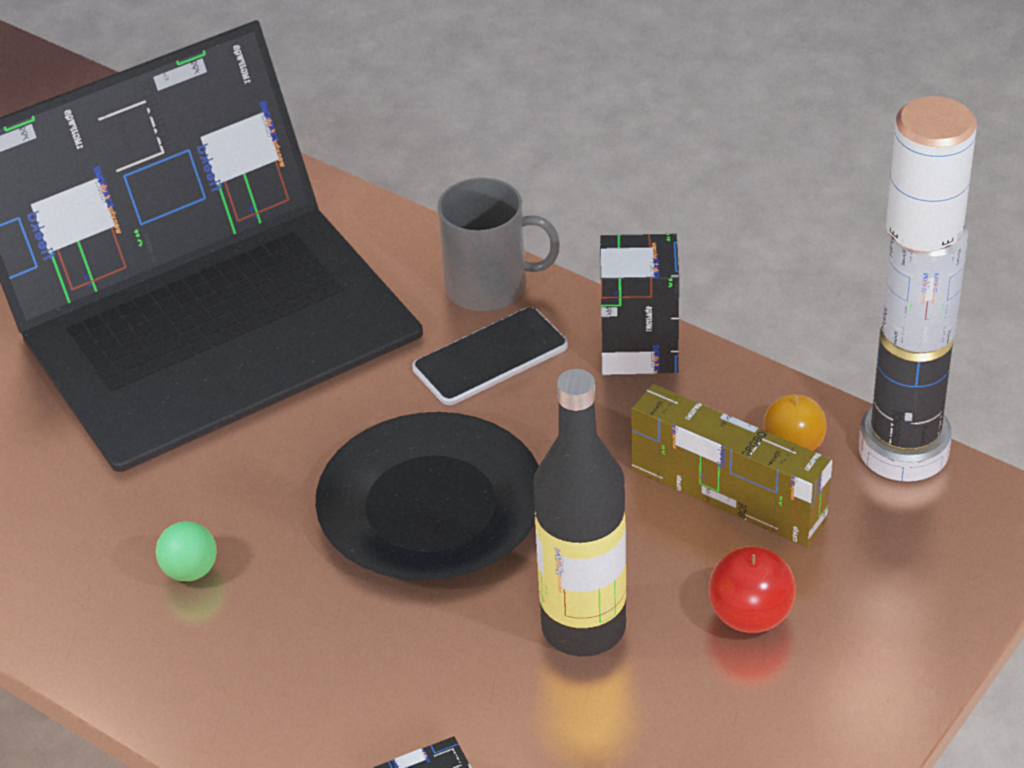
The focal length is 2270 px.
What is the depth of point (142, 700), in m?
1.981
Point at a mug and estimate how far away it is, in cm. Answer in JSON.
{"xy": [487, 243], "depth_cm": 225.9}
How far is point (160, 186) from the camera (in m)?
2.345
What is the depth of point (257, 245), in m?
2.393
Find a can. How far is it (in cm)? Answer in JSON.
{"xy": [909, 394], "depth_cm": 205.5}
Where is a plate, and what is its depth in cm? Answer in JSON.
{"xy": [428, 496], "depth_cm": 213.5}
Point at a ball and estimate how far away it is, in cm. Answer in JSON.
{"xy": [186, 551], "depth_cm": 204.0}
